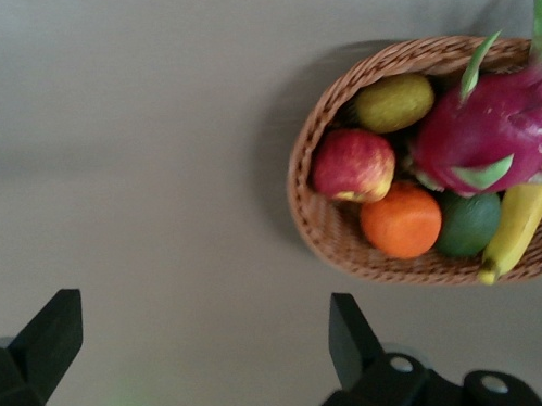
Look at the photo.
<question>To shove the red apple toward the middle of the image, which side of it do you press on, right or left?</question>
<answer>right</answer>
<question>A caption banner slides in from one edge of the photo. From which edge, top or bottom, must it come to cover the yellow-green fruit located at (396,101) before the orange fruit located at (401,224)?</question>
<answer>top</answer>
